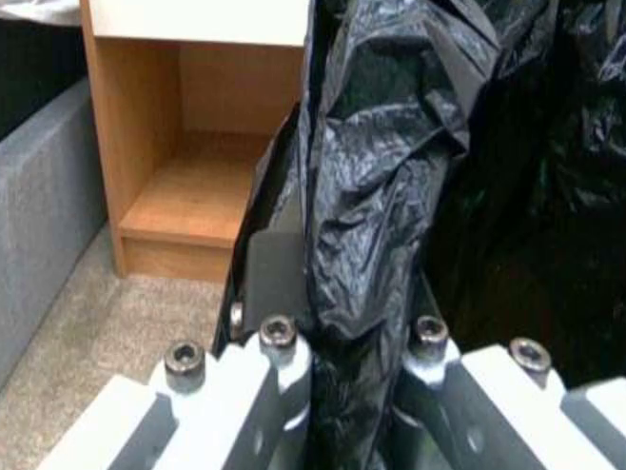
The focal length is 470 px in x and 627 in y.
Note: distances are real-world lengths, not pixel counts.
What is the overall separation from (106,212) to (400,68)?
0.759 meters

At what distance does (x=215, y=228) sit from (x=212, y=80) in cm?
28.5

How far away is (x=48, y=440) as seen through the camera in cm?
50.0

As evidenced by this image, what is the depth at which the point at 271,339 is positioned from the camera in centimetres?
9.2

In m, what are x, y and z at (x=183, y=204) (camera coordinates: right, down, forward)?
(-0.212, -0.038, 0.739)

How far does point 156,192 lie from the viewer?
748 mm

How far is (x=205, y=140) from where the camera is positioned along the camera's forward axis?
89.9 cm

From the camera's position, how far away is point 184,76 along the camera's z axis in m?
0.880

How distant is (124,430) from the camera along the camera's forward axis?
2.84 inches

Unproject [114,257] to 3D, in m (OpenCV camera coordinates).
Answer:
(-0.322, 0.027, 0.729)

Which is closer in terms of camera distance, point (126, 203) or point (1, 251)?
point (1, 251)

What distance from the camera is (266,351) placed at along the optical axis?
0.091m

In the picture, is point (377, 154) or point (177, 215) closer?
point (377, 154)

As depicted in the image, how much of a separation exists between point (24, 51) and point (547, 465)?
0.674 metres

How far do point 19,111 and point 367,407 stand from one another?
2.071ft

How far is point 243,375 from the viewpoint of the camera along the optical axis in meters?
0.082

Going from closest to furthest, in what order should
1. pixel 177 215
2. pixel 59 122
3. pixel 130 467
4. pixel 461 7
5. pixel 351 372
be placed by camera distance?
1. pixel 130 467
2. pixel 351 372
3. pixel 461 7
4. pixel 59 122
5. pixel 177 215

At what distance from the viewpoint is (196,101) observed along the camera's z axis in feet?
2.957

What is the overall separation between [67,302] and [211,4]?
0.383m

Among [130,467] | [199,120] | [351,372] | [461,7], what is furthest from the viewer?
[199,120]

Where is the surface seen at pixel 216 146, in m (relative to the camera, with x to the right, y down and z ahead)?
(-0.188, -0.129, 0.882)

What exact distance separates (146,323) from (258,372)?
2.014ft

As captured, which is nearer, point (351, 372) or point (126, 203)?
point (351, 372)
